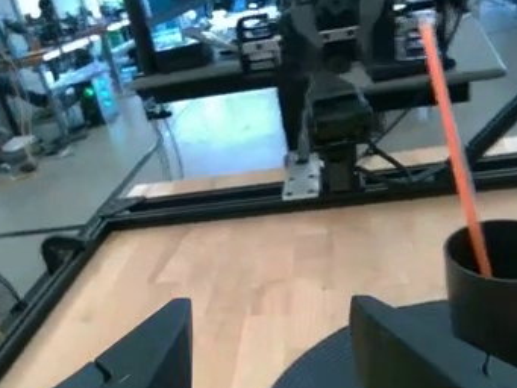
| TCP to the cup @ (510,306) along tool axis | 16.4 cm |
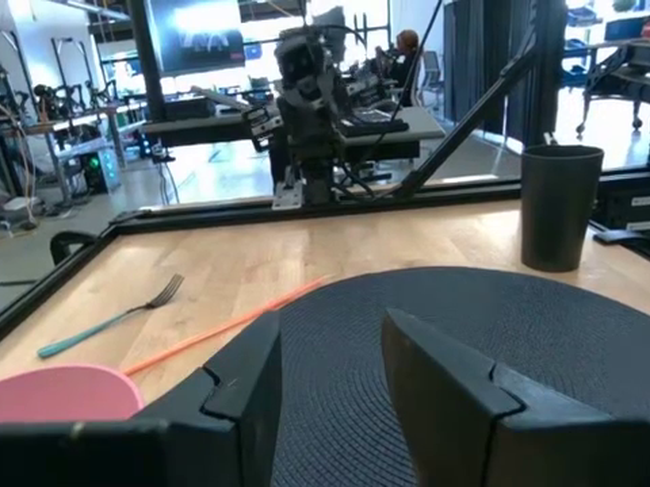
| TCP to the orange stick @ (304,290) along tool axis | 37.1 cm |
